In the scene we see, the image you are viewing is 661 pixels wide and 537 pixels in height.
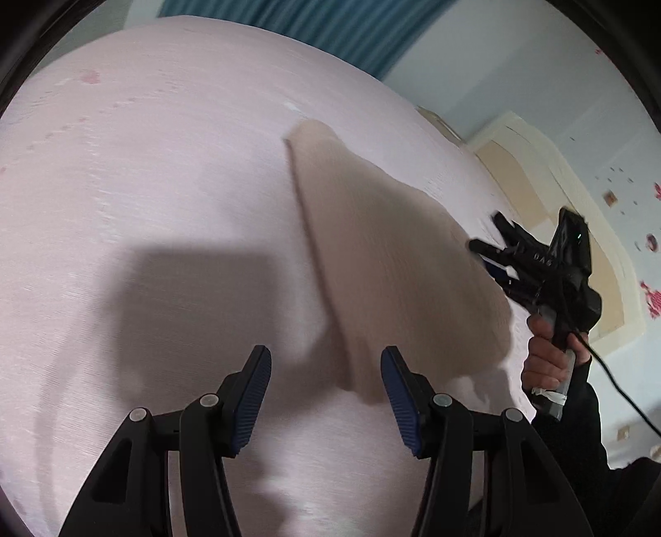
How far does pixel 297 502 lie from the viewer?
0.357 feet

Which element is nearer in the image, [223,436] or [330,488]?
[223,436]

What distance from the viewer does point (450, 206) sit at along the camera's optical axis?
1.551ft

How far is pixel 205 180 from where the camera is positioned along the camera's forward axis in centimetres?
18.2

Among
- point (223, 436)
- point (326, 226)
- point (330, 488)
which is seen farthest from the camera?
point (326, 226)

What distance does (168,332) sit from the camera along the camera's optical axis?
12.2 cm

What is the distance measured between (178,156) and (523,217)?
1637mm

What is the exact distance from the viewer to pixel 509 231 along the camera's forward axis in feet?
2.115

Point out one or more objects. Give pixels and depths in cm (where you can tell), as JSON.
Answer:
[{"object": "beige ribbed knit garment", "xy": [393, 255]}, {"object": "blue curtain", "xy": [310, 21]}, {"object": "cream headboard", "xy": [537, 165]}, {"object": "pink bed sheet", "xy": [165, 165], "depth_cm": 16.6}]

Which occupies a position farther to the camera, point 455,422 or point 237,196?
point 237,196

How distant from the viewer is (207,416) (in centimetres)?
6.4

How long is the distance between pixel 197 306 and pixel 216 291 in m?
0.016

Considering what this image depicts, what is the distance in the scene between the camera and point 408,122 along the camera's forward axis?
72.5 cm

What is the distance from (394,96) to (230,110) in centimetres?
112.5

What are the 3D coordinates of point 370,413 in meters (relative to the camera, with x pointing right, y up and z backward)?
(0.031, -0.089, -0.162)

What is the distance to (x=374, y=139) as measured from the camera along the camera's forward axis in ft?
1.399

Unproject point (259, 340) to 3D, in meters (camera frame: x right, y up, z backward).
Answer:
(-0.041, -0.033, -0.149)

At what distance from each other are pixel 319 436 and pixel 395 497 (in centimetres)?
8.5
